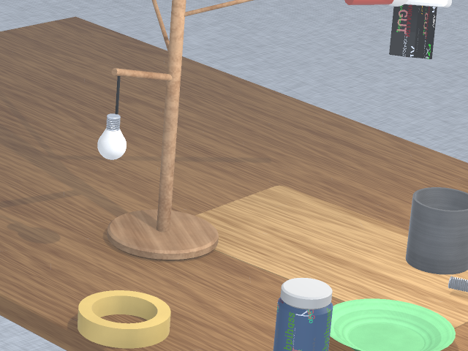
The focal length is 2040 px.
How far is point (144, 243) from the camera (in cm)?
254.7
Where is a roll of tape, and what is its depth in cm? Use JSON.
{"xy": [123, 331], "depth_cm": 229.0}
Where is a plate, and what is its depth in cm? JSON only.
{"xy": [389, 326], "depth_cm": 239.5}
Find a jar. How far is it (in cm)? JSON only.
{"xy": [303, 316], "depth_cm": 221.8}
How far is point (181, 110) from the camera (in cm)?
308.8
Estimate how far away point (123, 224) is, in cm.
260.3
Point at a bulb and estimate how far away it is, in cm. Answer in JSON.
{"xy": [112, 139], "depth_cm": 245.7}
